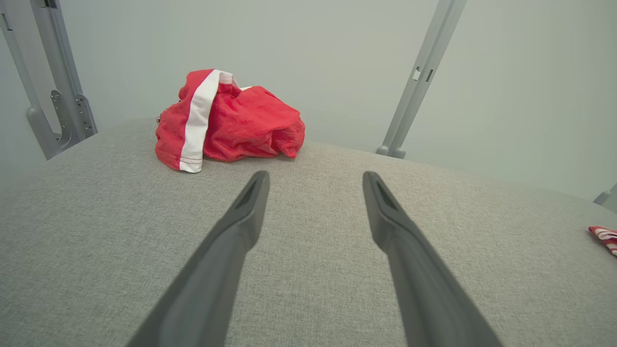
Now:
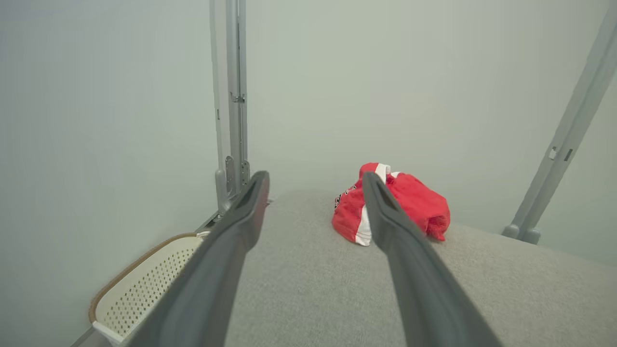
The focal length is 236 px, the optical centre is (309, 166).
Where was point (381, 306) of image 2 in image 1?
[189, 239]
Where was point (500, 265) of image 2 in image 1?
[349, 176]
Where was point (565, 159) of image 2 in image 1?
[427, 79]
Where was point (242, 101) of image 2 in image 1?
[53, 6]
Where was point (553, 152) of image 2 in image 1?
[417, 73]
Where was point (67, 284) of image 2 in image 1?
out of view
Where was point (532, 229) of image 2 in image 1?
[399, 148]
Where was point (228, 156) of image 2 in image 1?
[54, 90]
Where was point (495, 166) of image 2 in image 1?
[367, 87]
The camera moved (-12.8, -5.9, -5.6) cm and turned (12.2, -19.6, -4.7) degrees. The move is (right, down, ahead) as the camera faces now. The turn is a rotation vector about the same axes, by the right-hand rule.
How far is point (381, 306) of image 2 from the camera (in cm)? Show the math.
In image 1: (189, 239)
Lens distortion: small
With the camera's turn undone = (189, 239) rotated by (-12.2, 19.6, 4.7) degrees = (266, 280)
Disparity in x = 266 - 381 = -115 px
Pixels from centre = 266 - 309 = -43 px
Depth = (focal length * move right - pixels from centre * move ahead) / disparity = (236 * (-12.8) - (-43) * (-5.6)) / (-115) = (-3020.8 - 240.8) / (-115) = -3261.6 / (-115) = 28.4 cm
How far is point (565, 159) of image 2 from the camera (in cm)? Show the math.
In image 1: (427, 79)
Lens distortion: too large to triangulate
Depth ≈ 54.9 cm
